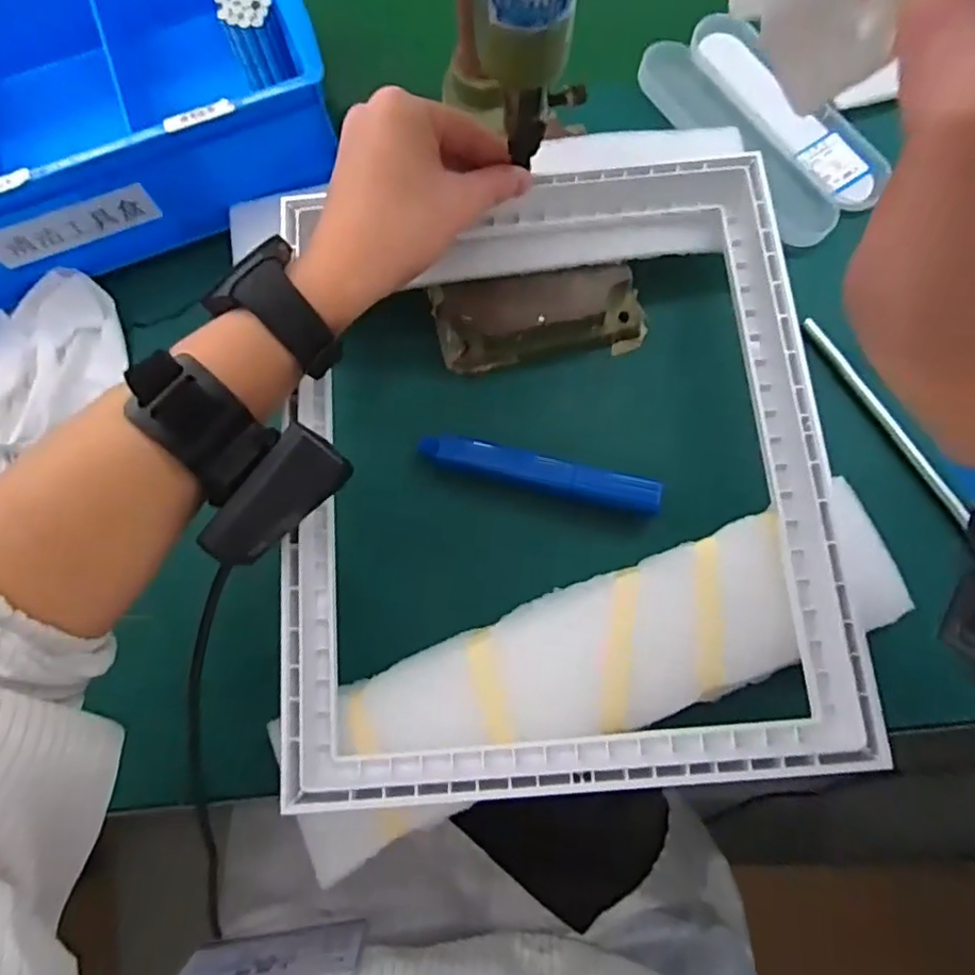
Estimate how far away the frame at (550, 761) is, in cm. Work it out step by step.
Edges: (583, 172), (583, 792)
Physical size ≈ 32.4 cm
Size in pixels = 792 − 172 = 620 px
Focal length ≈ 640 px
Depth = focal length × physical size / size in pixels = 640 × 32.4 / 620 = 33.4 cm
